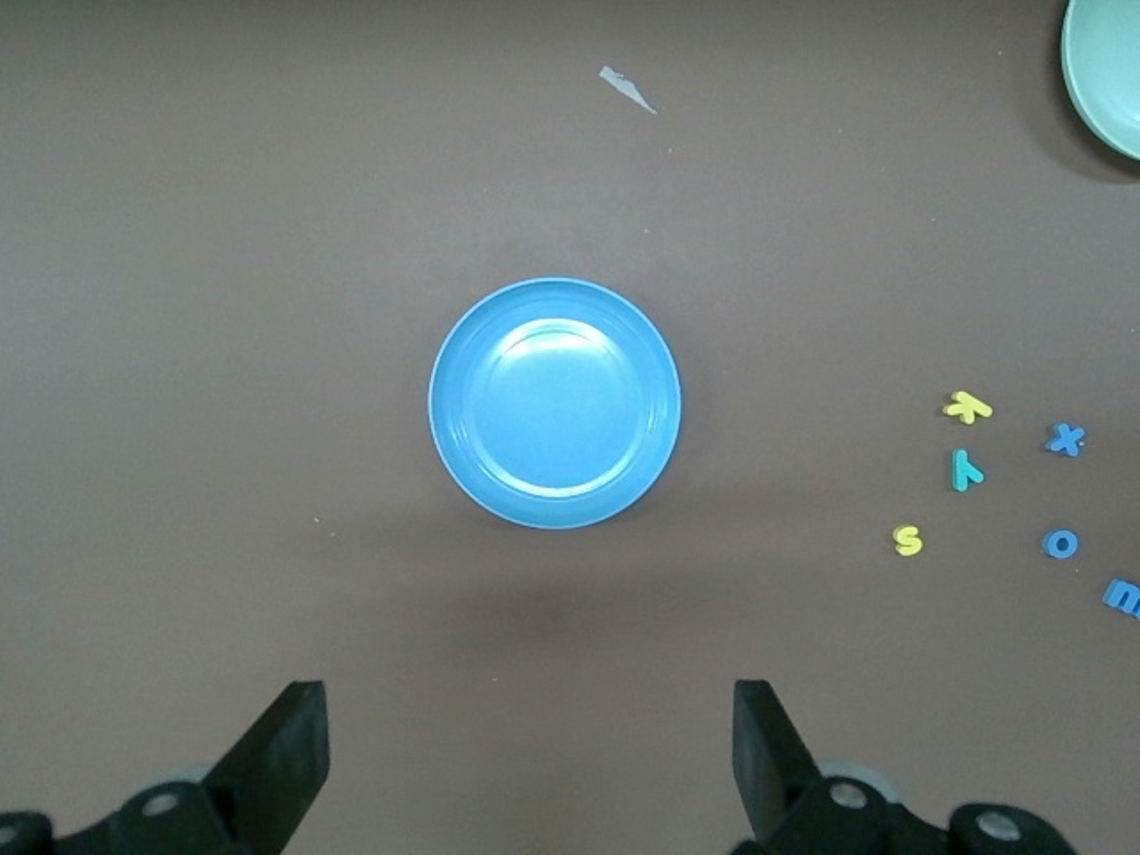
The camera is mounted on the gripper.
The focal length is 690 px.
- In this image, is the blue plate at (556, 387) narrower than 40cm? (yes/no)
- Yes.
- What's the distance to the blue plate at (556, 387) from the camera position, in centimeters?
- 55.5cm.
